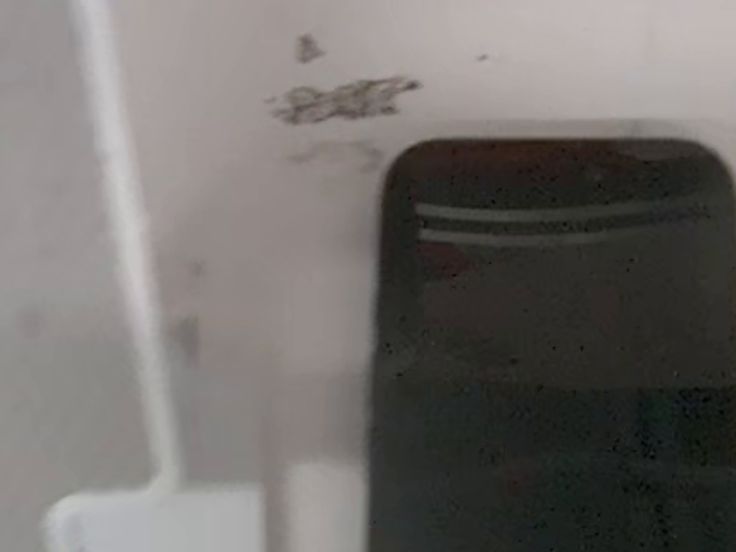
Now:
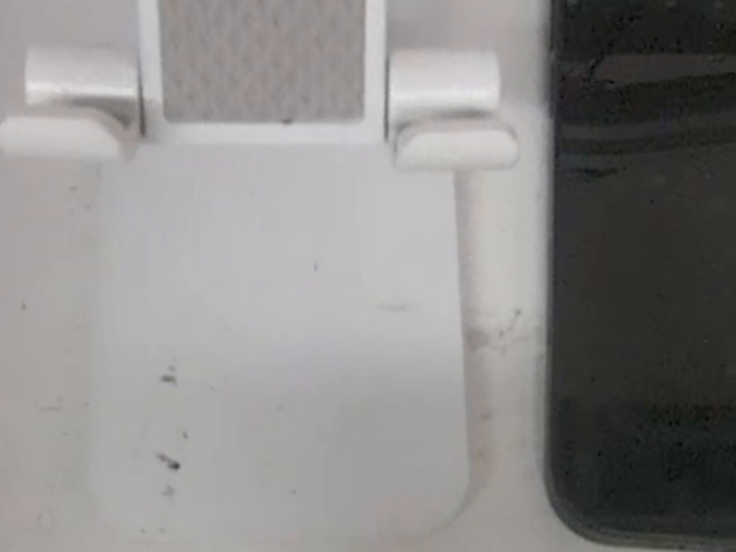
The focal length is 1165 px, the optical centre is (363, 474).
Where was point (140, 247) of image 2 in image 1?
out of view
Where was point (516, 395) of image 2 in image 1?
out of view
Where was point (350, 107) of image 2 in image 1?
out of view
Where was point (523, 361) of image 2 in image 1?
out of view
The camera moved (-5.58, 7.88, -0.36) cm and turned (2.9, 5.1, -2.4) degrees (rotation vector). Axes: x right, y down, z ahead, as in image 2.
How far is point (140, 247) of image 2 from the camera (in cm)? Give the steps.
Match in image 1: out of view, so can't triangulate
Depth ≈ 21.4 cm
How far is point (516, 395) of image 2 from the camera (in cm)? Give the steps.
Match in image 1: out of view, so can't triangulate
Depth ≈ 21.5 cm
